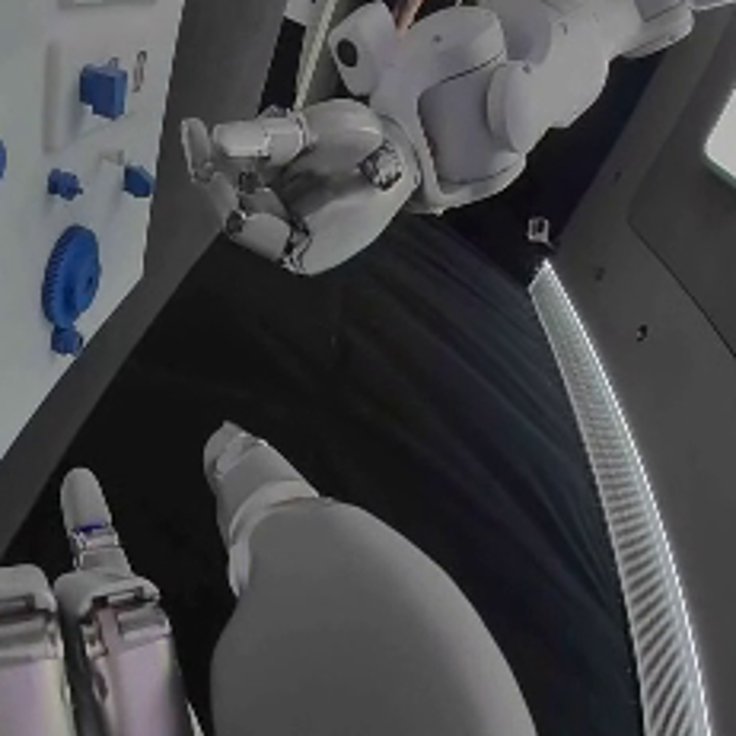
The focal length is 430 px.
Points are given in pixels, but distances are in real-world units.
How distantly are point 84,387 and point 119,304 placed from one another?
7.9cm

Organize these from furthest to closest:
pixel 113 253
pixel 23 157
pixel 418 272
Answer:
pixel 418 272
pixel 113 253
pixel 23 157

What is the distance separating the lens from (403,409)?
128.0 centimetres

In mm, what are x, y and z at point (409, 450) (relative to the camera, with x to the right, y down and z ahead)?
(113, 172, 1166)

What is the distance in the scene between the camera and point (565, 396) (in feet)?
7.407

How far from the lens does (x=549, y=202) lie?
313.5 centimetres

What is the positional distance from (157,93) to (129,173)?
58 mm

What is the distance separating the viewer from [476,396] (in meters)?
1.605

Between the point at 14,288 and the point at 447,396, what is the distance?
1.374 meters

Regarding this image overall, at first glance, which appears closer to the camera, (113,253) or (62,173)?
(62,173)

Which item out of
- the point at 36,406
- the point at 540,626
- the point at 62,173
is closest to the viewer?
the point at 62,173

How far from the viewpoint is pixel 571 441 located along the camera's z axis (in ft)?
6.351

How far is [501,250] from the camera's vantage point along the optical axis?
10.724 feet

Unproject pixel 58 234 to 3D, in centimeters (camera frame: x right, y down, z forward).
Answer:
(-19.0, -8.4, 23.1)

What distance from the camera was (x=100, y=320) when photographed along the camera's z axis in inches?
13.58

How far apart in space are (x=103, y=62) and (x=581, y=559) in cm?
159.9

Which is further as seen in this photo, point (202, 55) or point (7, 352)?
point (202, 55)

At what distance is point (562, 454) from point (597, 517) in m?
0.251

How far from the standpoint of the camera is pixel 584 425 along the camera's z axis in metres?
2.013

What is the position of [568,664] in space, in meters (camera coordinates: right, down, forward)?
(0.599, 0.586, 1.039)

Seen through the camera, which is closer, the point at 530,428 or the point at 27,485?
the point at 27,485

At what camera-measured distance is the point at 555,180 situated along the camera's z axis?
3033 millimetres

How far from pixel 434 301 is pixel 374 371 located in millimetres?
755
